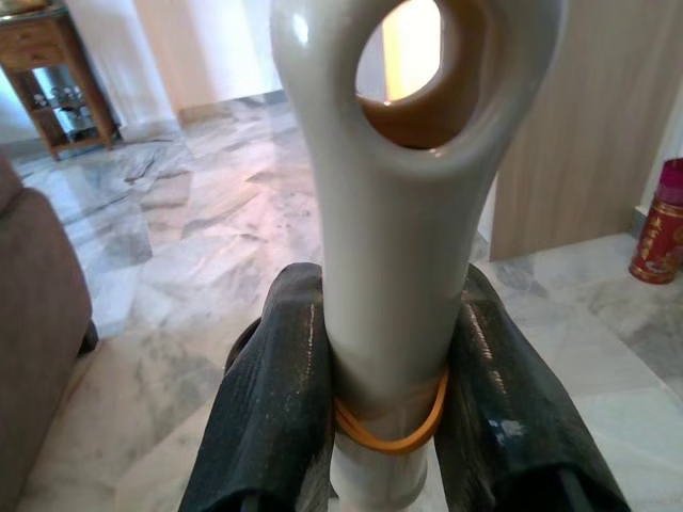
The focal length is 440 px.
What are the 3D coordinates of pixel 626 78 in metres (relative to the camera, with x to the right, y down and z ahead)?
(0.642, -0.401, 0.990)

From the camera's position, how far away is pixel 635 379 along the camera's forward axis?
913mm

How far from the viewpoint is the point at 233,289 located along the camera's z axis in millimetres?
1314

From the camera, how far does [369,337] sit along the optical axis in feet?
0.198

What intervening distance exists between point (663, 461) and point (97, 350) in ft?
4.316

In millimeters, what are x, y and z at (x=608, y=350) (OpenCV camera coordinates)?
(590, 216, 970)

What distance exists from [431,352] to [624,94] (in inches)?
47.66

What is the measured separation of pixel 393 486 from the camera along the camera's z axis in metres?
0.089

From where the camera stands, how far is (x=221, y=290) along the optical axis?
1317mm

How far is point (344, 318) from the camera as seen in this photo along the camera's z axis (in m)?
0.061

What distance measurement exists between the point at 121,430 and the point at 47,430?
14.3 cm

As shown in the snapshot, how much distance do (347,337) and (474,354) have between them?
2.0 cm

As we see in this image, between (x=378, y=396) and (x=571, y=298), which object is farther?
(x=571, y=298)

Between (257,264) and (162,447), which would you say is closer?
(162,447)

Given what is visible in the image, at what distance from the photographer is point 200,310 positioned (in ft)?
4.106

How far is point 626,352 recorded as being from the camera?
960 millimetres

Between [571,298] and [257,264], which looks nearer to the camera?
[571,298]

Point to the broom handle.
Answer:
(399, 245)
